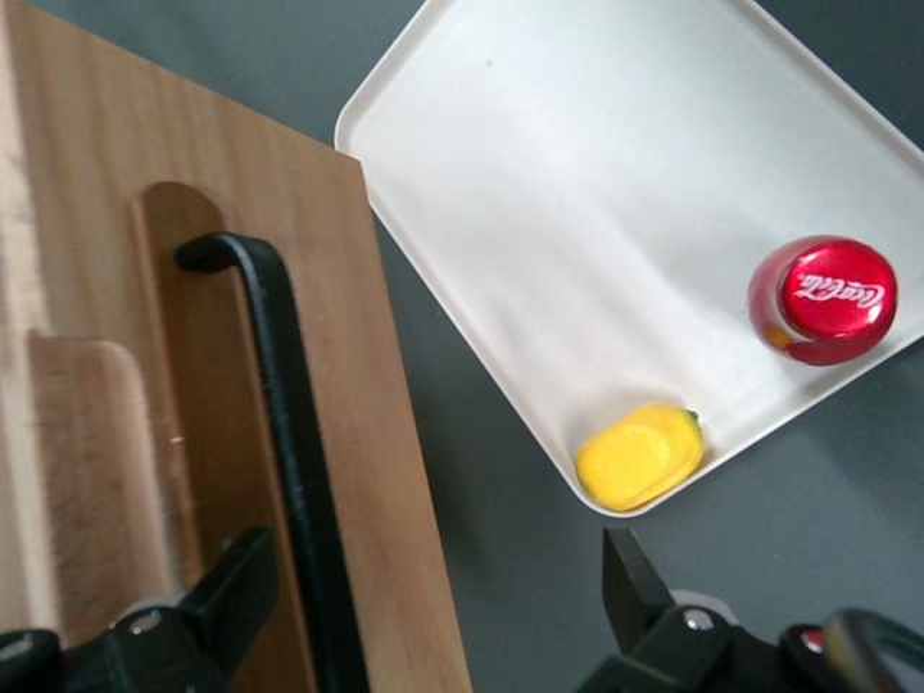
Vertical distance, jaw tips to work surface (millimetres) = 240
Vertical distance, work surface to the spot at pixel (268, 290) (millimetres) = 265
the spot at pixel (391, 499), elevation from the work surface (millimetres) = 199
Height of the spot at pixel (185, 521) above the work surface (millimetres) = 284
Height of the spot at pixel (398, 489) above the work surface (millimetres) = 193
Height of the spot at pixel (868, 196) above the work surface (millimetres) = 0
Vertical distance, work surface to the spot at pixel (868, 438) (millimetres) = 0
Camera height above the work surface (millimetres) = 370
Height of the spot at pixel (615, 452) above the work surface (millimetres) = 36
